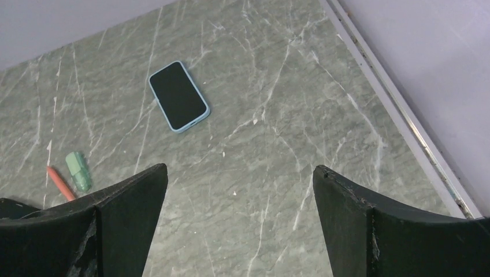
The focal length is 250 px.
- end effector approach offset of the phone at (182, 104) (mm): 253
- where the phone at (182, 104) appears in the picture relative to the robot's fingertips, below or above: above
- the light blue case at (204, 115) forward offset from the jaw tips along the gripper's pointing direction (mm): 228
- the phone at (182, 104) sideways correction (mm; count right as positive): -115
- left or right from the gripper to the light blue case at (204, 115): left
